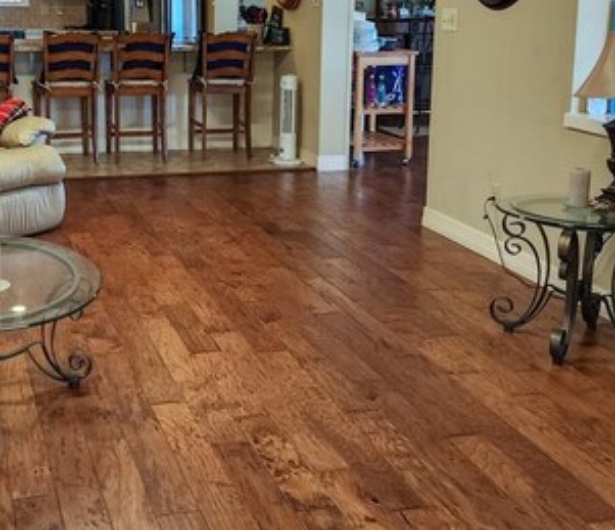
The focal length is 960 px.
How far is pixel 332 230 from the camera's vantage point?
5442 mm

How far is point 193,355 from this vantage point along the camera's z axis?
11.8ft

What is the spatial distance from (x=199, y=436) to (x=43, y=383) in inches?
27.2

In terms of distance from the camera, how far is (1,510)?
2.58 m

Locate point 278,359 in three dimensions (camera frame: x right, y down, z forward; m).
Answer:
(-0.10, 0.34, 3.58)

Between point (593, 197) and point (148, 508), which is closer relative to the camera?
point (148, 508)

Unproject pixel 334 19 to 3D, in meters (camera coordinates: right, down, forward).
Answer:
(0.19, -1.79, 6.82)

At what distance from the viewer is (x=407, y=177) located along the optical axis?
6.98 metres

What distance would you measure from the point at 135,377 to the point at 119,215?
7.84ft

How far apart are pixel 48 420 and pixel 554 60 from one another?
269 cm

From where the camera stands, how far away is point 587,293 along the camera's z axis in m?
3.81

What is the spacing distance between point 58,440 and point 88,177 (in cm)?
393

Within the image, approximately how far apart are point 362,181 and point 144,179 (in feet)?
5.06

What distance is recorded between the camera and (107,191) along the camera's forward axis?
20.6 feet

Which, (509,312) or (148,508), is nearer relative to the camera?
(148,508)

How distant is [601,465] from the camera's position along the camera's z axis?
2.86 m

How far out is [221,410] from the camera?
3163mm

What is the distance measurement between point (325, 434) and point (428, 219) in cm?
275

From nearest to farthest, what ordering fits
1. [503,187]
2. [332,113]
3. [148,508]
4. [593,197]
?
[148,508] < [593,197] < [503,187] < [332,113]

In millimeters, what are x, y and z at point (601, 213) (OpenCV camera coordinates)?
(1106, -195, 3587)

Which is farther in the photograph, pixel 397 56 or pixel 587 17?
pixel 397 56

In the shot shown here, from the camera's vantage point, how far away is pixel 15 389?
10.9 feet

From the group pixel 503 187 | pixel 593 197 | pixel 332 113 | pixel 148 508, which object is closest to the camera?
pixel 148 508
